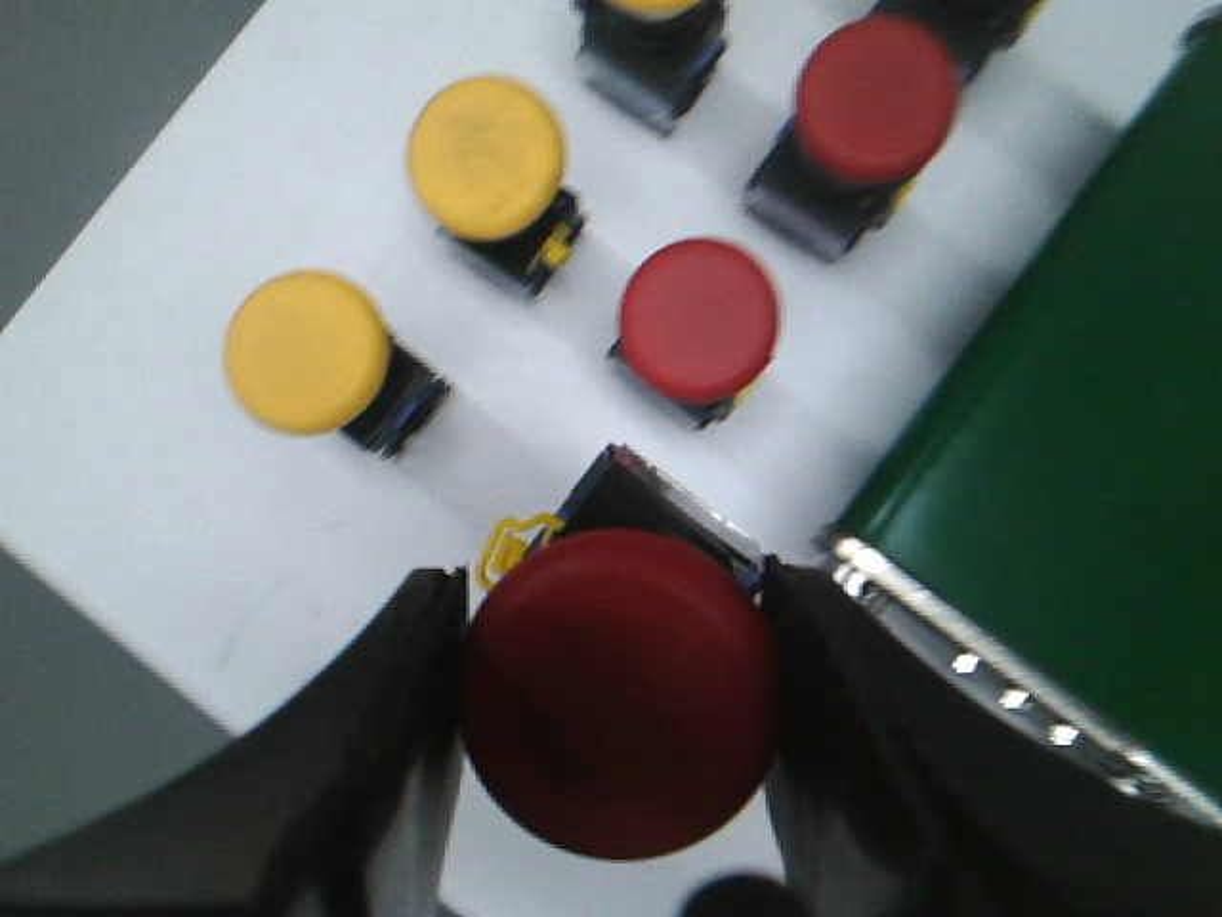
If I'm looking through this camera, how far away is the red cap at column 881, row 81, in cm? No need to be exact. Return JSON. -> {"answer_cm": 22}
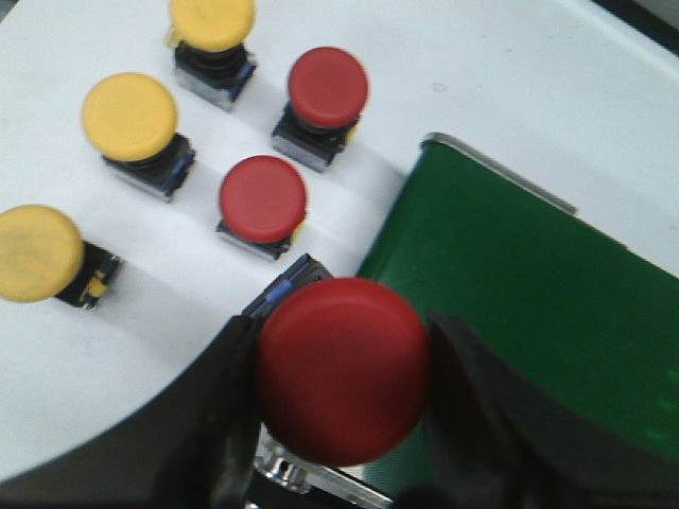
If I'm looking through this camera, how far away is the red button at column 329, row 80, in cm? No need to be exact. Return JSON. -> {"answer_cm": 24}
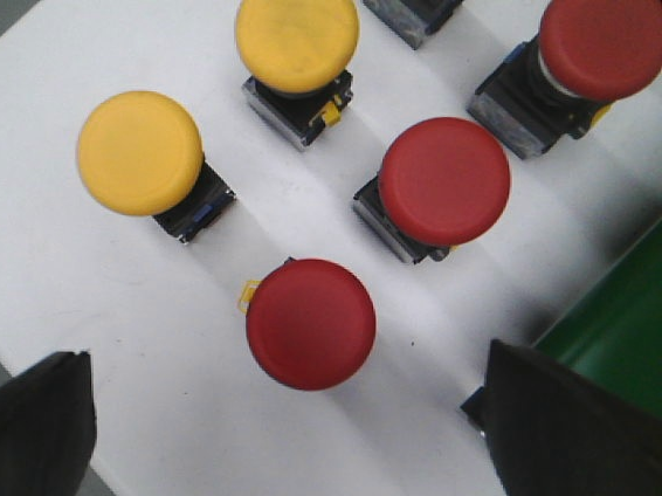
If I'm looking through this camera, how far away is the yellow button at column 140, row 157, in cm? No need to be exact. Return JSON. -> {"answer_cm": 17}
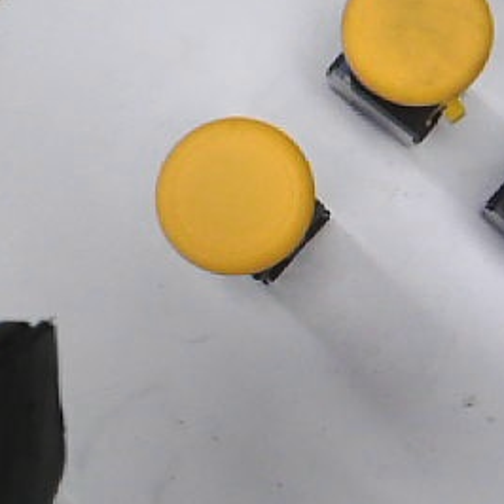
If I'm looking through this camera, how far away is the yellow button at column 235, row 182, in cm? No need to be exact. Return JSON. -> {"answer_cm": 22}
